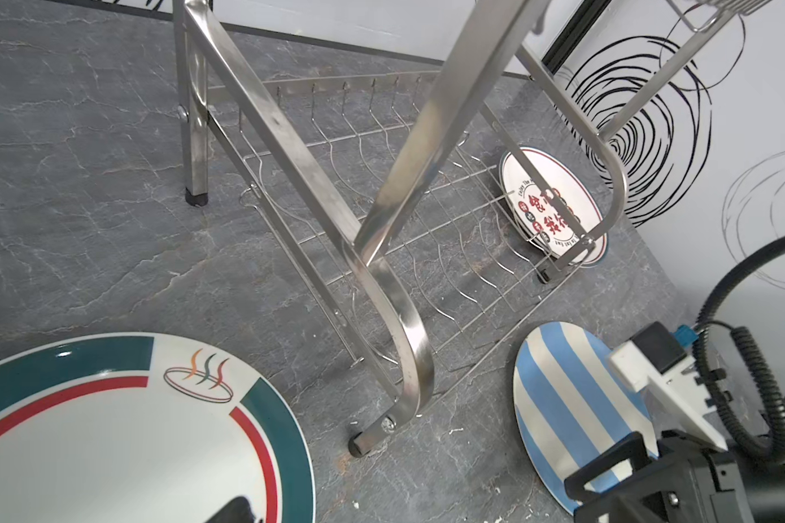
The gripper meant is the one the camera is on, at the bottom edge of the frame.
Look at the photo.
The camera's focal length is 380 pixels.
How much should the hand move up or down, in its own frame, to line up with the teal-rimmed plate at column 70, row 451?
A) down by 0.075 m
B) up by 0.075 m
A
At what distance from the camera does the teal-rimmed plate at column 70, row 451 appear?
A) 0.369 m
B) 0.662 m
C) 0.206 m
C
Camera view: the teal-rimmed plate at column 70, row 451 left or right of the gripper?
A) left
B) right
A
